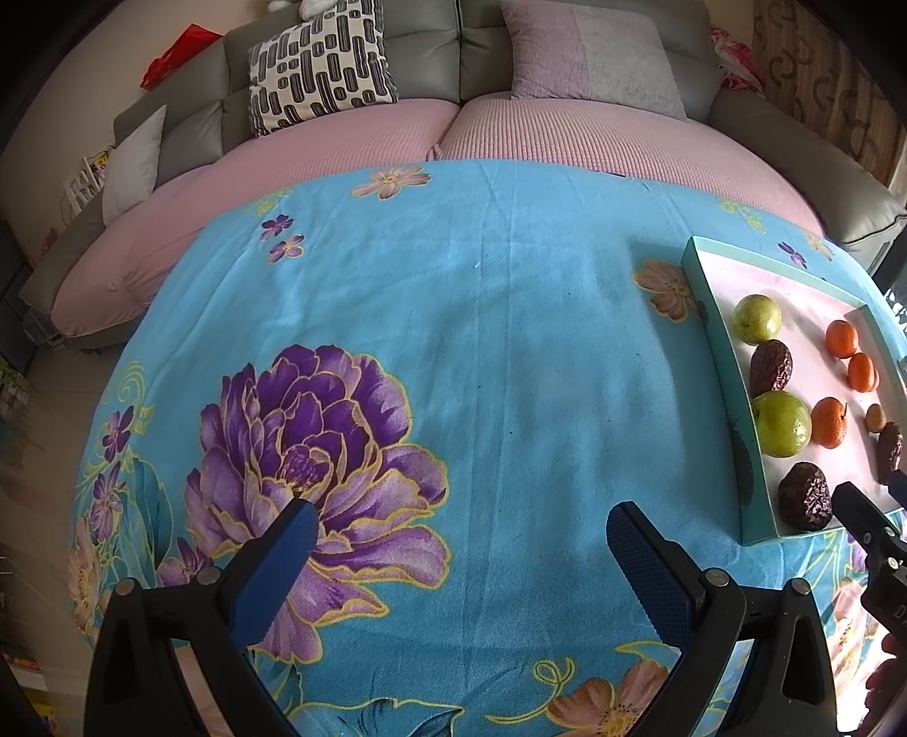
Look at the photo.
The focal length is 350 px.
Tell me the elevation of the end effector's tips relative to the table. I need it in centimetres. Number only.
3.4
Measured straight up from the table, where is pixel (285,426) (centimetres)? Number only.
0.0
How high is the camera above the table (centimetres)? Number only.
16.5
